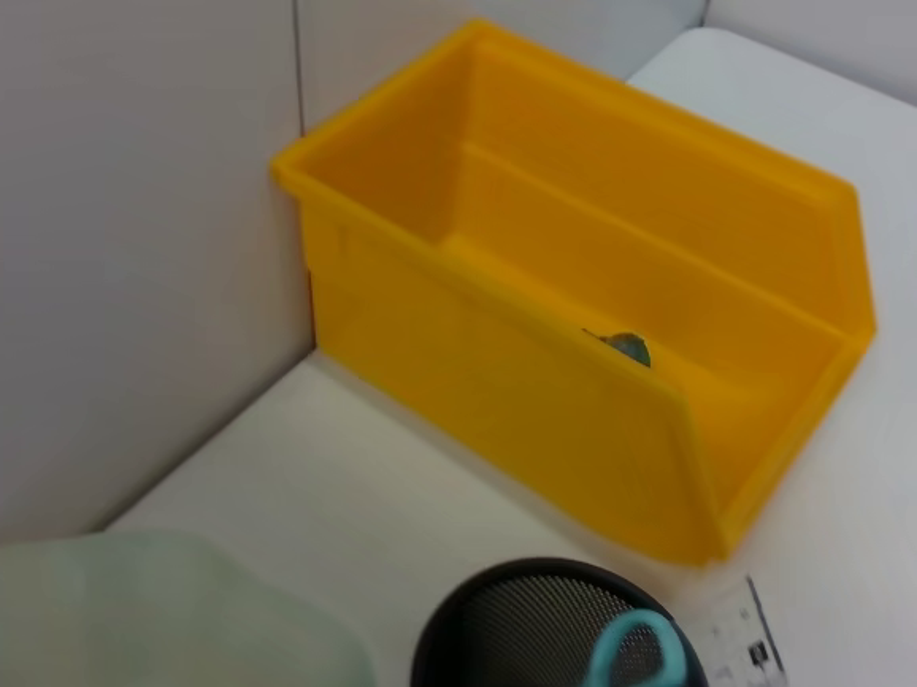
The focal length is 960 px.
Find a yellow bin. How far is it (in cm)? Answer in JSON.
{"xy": [506, 205], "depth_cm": 48.7}
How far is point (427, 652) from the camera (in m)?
0.271
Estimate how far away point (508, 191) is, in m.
0.480
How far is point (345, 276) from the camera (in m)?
0.406
